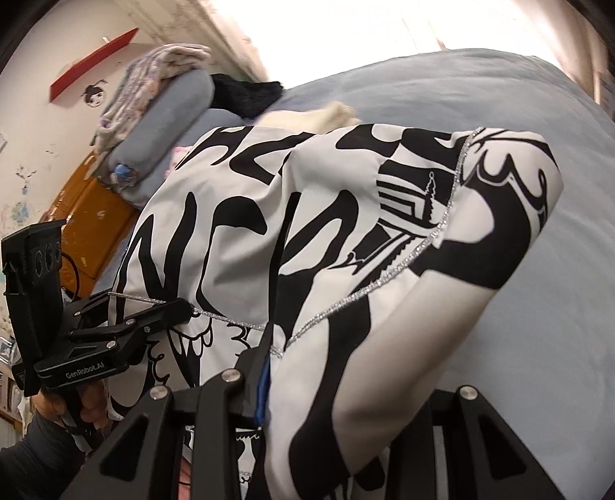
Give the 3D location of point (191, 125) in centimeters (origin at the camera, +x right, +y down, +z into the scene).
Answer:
(-50.6, -55.0, 89.4)

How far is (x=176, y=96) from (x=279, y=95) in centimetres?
52.4

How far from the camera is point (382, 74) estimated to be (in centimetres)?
74.0

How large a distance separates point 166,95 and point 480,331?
122.4 centimetres

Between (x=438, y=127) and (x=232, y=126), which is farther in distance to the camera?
(x=232, y=126)

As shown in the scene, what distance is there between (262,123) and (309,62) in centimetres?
79.9

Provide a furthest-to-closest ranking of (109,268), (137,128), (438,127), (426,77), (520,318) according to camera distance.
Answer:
(109,268), (137,128), (426,77), (438,127), (520,318)

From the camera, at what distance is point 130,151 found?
71.3 centimetres

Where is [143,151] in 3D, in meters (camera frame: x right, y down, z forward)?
(-0.631, -0.387, 0.738)

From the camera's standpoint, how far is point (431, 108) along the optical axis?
1.558 ft

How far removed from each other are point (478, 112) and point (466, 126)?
0.075m

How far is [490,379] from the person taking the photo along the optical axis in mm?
168

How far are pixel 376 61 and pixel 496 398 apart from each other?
4.320 ft

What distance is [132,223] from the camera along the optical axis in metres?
1.110

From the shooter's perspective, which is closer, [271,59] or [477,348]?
[477,348]

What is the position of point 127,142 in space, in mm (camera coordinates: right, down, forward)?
(-707, -435, 705)

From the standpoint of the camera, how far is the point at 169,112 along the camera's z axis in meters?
0.778

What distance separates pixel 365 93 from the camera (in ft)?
2.244

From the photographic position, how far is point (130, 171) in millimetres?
747

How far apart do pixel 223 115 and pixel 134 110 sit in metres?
0.430

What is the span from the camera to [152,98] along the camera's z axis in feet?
2.423

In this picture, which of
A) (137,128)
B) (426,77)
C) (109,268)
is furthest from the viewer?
(109,268)
